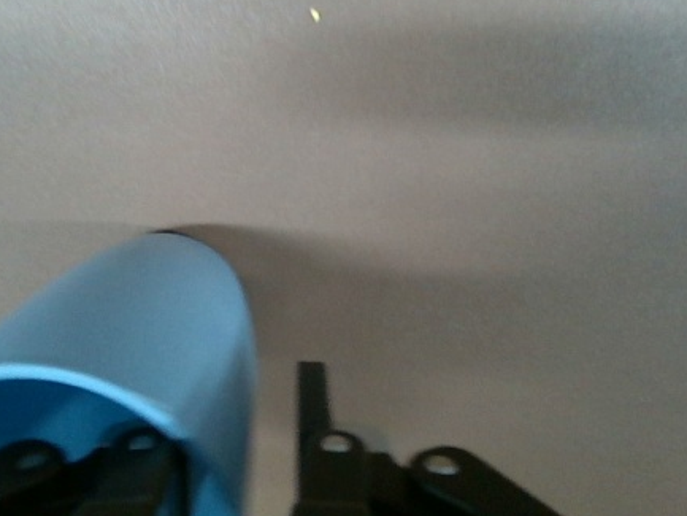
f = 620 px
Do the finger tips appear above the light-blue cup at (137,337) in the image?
no

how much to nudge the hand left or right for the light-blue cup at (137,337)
left 22 millimetres

